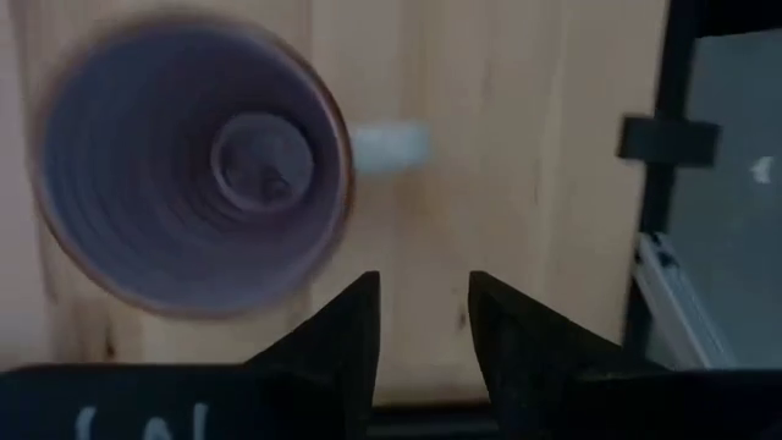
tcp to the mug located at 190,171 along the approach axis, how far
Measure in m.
0.076 meters
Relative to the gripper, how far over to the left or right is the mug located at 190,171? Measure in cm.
10.1 centimeters left
